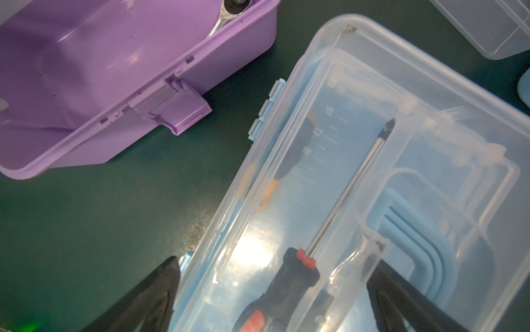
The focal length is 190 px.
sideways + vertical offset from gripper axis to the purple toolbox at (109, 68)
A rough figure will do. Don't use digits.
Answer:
Nineteen centimetres to the left, then eight centimetres up
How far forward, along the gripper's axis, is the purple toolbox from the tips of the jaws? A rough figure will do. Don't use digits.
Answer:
Eighteen centimetres
